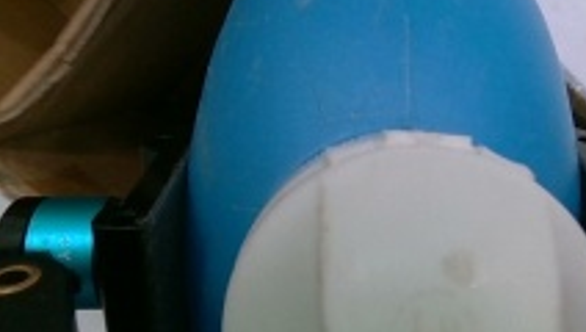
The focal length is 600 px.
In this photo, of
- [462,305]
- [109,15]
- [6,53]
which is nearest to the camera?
[462,305]

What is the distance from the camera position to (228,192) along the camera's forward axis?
84mm

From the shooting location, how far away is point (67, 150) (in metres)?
0.16

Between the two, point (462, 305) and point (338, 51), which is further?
point (338, 51)

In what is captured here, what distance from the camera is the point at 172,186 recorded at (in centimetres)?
8.9

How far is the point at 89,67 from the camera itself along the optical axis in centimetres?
14.8

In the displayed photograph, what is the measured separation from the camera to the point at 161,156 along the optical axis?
0.10 metres

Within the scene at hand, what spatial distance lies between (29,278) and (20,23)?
0.18 metres

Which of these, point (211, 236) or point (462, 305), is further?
point (211, 236)

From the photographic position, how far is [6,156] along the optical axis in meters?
0.13

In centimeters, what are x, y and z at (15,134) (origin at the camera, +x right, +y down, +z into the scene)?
(-6.3, -0.7, 13.9)

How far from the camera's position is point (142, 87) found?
8.55 inches

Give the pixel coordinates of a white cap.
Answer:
(416,308)

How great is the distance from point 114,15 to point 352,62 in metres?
0.08

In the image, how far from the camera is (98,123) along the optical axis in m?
0.20

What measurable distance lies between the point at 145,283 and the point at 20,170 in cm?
6.9

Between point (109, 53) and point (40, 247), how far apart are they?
0.08m

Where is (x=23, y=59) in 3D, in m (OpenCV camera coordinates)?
(-0.087, -0.034, 0.196)
